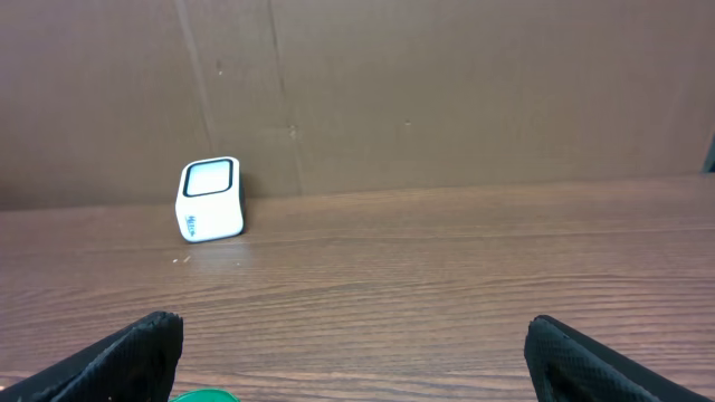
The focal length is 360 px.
1. Please tell me the depth of point column 475, row 225 as seen from the camera. [millimetres]
499 mm
2. Estimate the distance from the camera to point column 476, row 316. [millimetres]
345 mm
3. Between point column 159, row 376 and point column 679, row 184, what's closest to the camera?
point column 159, row 376
